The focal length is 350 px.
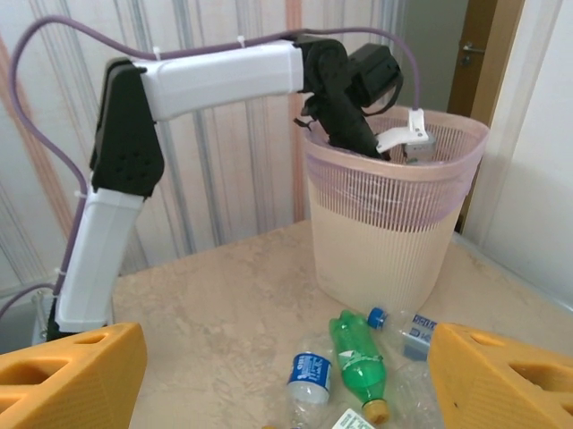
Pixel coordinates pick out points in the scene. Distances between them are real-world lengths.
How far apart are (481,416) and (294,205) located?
2.866 ft

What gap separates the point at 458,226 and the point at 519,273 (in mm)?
190

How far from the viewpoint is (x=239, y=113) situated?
764mm

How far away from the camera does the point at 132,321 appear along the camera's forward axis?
63.1 centimetres

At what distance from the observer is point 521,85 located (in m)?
0.672

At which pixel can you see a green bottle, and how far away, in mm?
(360, 362), 473 mm

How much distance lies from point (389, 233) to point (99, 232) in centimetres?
36.8

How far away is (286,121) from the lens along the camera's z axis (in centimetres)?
82.0

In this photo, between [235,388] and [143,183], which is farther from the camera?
[235,388]

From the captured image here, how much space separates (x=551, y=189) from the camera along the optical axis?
0.667 metres

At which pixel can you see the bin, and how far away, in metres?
(394, 241), 0.498 metres

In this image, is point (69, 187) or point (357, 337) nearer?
point (357, 337)

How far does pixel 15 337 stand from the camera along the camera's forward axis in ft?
2.027

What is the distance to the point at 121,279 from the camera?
729 millimetres

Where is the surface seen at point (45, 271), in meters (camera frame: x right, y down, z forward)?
(-0.501, 0.123, 0.732)

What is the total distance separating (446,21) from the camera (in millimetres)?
1994

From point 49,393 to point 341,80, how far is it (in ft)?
1.413

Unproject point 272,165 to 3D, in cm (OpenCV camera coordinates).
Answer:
(-2.9, -11.3, 85.9)

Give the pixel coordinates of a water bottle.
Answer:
[310, 375]

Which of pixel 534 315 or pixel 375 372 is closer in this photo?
pixel 375 372
